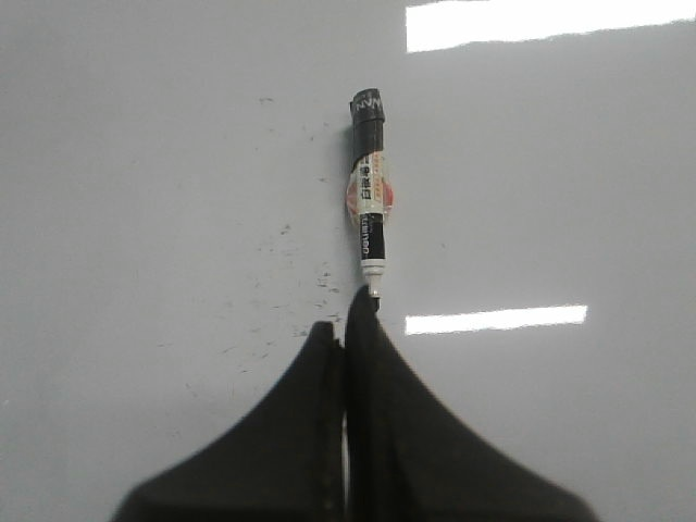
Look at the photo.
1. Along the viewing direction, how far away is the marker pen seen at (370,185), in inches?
12.8 in.
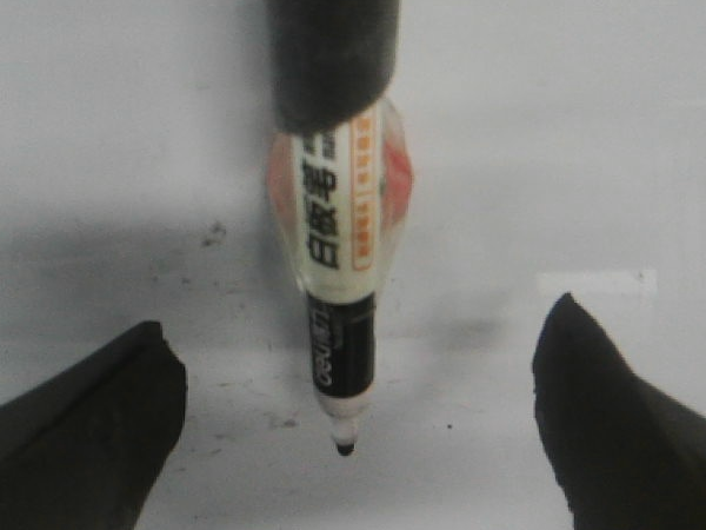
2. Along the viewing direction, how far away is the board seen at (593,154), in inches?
4.8 in.
